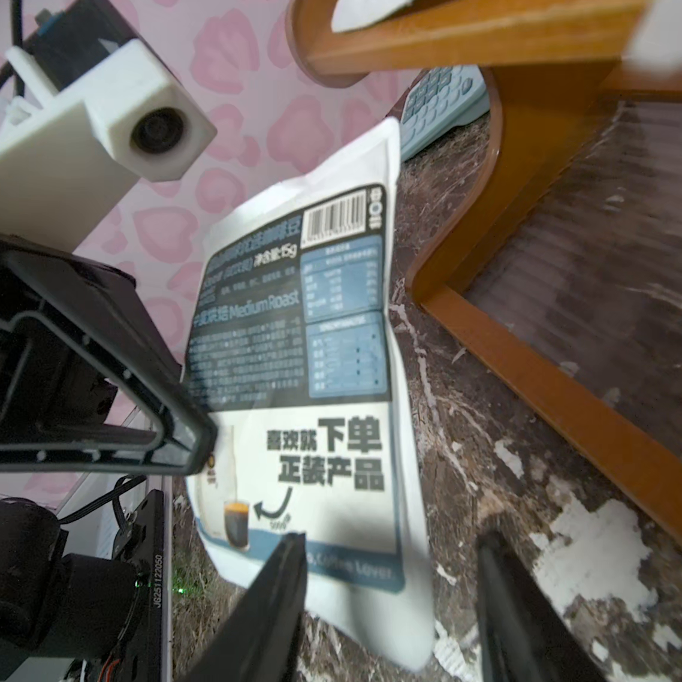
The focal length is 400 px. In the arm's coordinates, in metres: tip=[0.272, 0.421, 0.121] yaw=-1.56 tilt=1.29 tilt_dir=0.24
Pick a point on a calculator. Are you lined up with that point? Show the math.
Calculator: pixel (446, 100)
Where the gripper would land if lowered straight down: (390, 555)
Offset right in the picture ~ 0.016 m
Offset up in the picture ~ 0.373 m
Picture right, in the arm's axes = (cos(yaw), sin(yaw)) = (cos(-1.56), sin(-1.56)) = (0.011, -1.000)
Picture up, in the arm's axes = (-sin(yaw), cos(yaw)) = (1.000, 0.011)
Move = offset right * picture right + offset up * picture up = 0.016 * (0.011, -1.000) + 0.373 * (1.000, 0.011) = (0.373, -0.012) m
Goal = tip + move = (0.272, 0.421) + (0.373, -0.012) = (0.645, 0.409) m
Length of the move = sqrt(0.373**2 + (-0.012)**2) = 0.373 m
Lined up (within 0.02 m)? 0.373 >= 0.02, so no
